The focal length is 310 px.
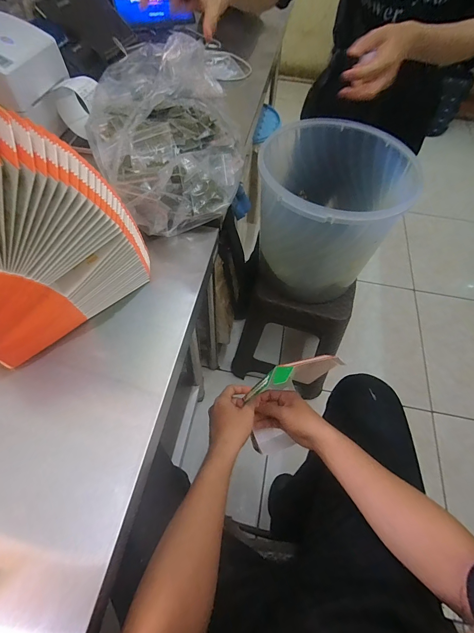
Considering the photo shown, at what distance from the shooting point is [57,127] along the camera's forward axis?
2.070 ft

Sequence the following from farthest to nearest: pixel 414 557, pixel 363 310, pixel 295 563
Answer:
pixel 363 310 > pixel 295 563 > pixel 414 557

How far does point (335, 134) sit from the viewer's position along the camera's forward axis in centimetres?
77.0

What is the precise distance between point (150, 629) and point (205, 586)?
72mm

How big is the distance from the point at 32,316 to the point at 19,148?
7.18 inches

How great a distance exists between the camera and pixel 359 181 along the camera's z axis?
82.8cm

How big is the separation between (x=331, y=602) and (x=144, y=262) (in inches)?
20.64

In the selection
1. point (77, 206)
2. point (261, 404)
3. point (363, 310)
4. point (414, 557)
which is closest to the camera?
point (77, 206)

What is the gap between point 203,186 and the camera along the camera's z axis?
0.54 metres

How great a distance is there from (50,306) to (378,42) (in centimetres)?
59.6

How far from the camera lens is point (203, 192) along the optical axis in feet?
1.79

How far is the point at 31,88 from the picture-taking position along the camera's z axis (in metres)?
0.55

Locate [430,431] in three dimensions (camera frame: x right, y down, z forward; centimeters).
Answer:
(71.7, 42.4, 116.1)

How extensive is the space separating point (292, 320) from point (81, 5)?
985 mm

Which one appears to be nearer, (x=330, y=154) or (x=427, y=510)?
(x=427, y=510)

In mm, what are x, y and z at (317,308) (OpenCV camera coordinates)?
(222, -23, 861)

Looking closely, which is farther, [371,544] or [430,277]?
[430,277]

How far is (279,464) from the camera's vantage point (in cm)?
104.6

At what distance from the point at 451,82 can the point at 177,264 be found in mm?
2497

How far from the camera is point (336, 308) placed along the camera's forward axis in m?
0.86

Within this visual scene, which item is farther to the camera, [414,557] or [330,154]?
[330,154]

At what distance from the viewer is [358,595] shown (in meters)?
0.41

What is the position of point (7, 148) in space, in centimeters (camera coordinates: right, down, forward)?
(-19.7, -14.3, 26.8)
